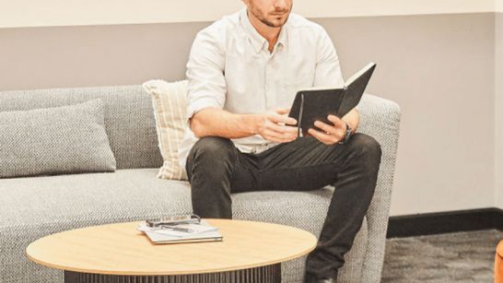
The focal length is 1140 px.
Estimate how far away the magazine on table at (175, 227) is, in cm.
340.0
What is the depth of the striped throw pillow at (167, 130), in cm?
449.2
